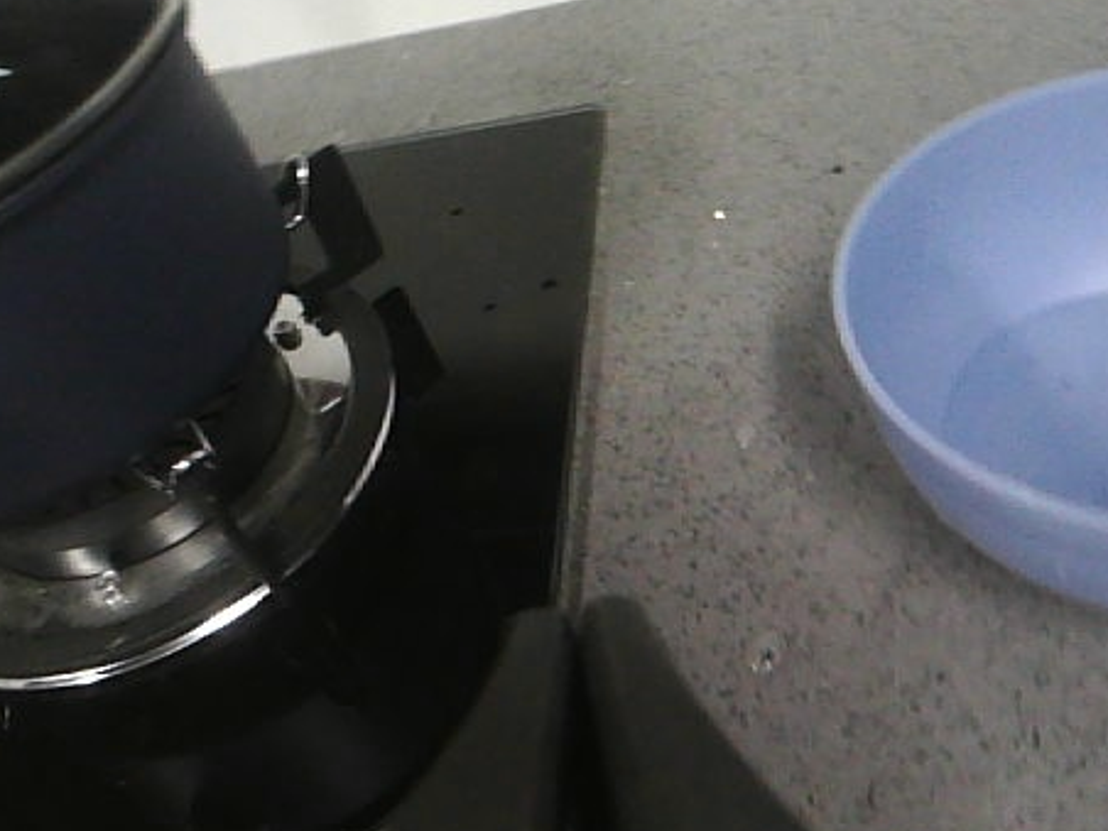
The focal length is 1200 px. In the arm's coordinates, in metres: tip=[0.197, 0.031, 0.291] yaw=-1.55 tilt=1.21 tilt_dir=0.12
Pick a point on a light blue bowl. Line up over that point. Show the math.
Light blue bowl: at (1096, 292)
Spot straight below the gripper: below the image
Offset right in the image ≈ 0.113 m
Offset up in the image ≈ 0.200 m
Image right, in the arm's axes = (cos(yaw), sin(yaw)) = (cos(-1.55), sin(-1.55)) = (0.021, -1.000)
Image up, in the arm's axes = (-sin(yaw), cos(yaw)) = (1.000, 0.021)
Move = offset right × image right + offset up × image up = 0.113 × (0.021, -1.000) + 0.200 × (1.000, 0.021) = (0.202, -0.109) m
Target = tip + move = (0.197, 0.031) + (0.202, -0.109) = (0.399, -0.078) m
Distance to move = √(0.202² + (-0.109)²) = 0.230 m
Already lined up (within 0.02 m)? 0.230 ≥ 0.02, so no
